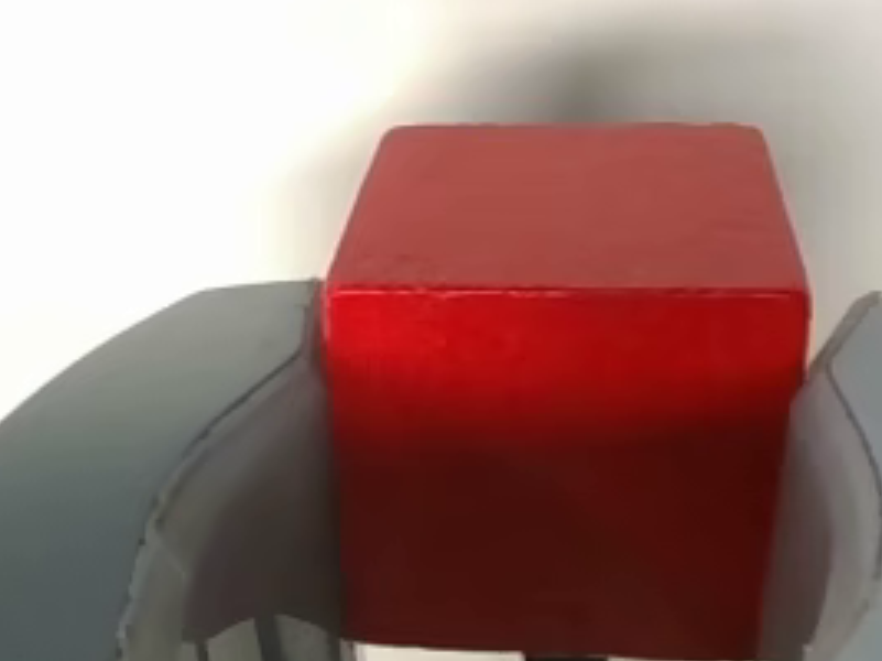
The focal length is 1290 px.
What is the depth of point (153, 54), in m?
0.22
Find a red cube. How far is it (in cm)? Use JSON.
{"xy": [563, 305], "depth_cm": 10.3}
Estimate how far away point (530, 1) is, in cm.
21.4
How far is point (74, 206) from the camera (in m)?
0.24
